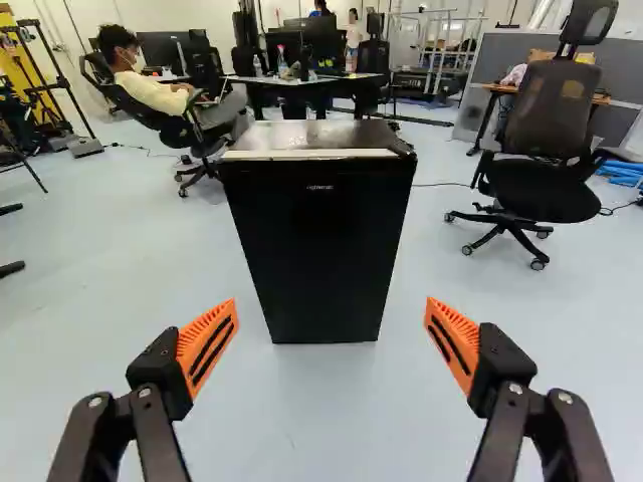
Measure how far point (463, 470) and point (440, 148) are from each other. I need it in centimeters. 331.5 cm
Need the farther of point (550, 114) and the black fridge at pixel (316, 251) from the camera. Point (550, 114)
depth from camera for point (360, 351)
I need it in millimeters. 1014 mm
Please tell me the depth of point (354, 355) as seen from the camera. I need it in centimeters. 100.1 cm
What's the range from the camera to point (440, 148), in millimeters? 3138 mm
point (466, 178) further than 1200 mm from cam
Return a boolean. True
